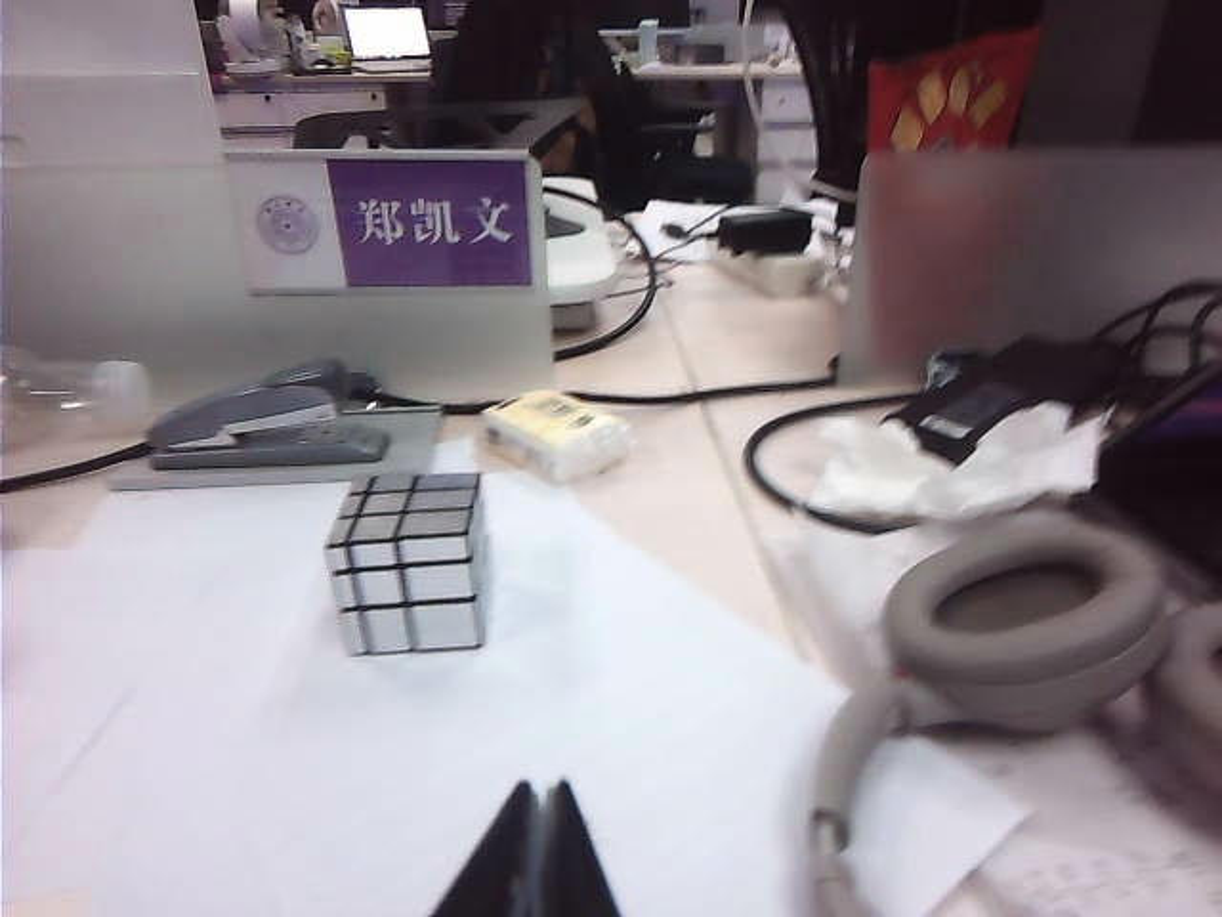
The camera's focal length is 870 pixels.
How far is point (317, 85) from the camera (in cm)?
341.4
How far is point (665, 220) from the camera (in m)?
1.093
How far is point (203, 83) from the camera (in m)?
0.625
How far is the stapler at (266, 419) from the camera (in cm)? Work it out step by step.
Physical span ≈ 5.2 cm
Edge pixels: (265, 377), (269, 465)
Apparent span = √((269 − 265)² + (465 − 377)²) = 88 px
Depth = focal length × physical span / apparent span = 870 × 5.2 / 88 = 51.4 cm
